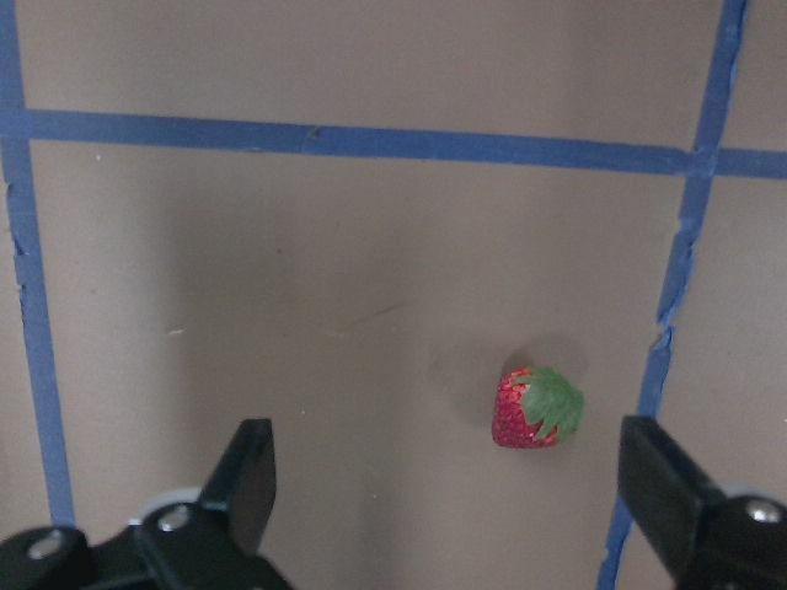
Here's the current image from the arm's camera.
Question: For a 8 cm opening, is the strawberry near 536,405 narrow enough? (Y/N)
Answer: Y

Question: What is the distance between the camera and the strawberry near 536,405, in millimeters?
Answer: approximately 203 mm

